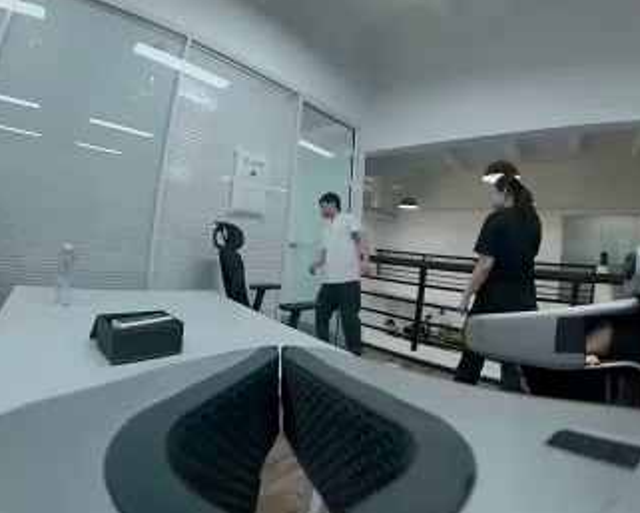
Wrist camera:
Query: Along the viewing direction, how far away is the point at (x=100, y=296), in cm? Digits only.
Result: 109.8
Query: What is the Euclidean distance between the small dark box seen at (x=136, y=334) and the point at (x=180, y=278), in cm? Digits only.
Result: 119.7
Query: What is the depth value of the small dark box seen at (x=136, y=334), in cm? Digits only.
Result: 66.2
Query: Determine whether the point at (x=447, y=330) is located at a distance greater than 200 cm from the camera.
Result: yes
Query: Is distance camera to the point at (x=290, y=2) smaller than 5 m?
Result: yes
